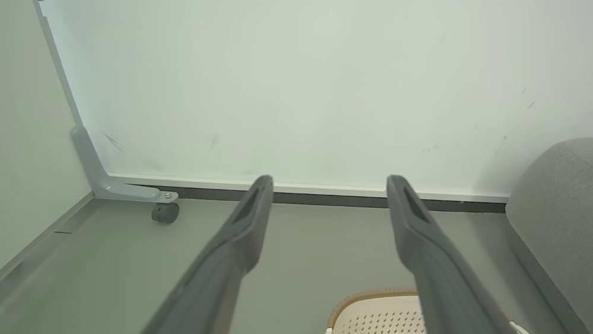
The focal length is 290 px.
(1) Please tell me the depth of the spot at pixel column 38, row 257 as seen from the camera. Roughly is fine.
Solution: around 66 centimeters
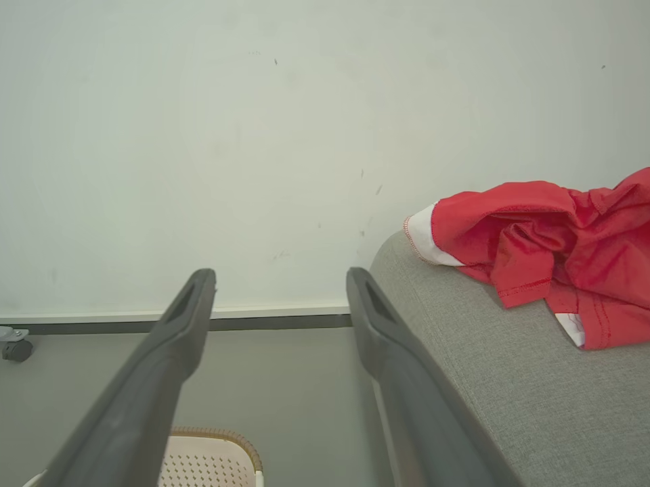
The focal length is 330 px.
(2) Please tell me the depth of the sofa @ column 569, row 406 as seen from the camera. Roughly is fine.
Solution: around 24 centimeters
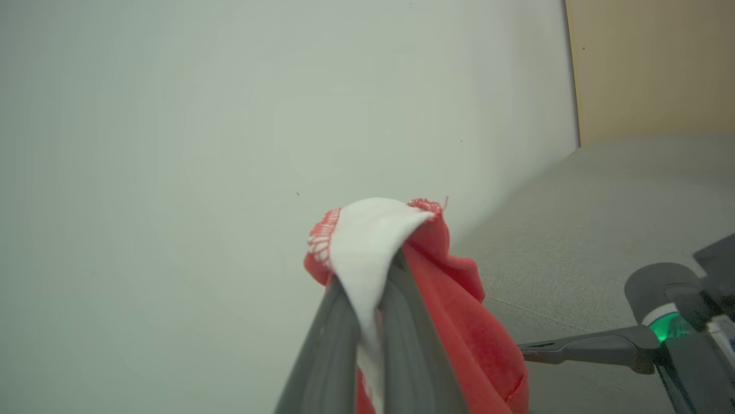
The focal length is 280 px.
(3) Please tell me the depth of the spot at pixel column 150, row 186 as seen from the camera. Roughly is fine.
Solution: around 46 centimeters
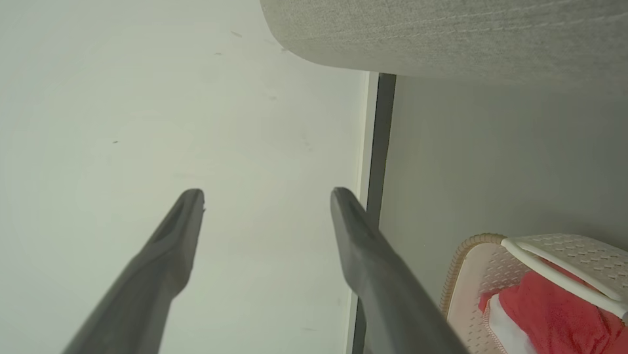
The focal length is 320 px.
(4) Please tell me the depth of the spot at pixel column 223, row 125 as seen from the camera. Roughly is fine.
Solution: around 63 centimeters
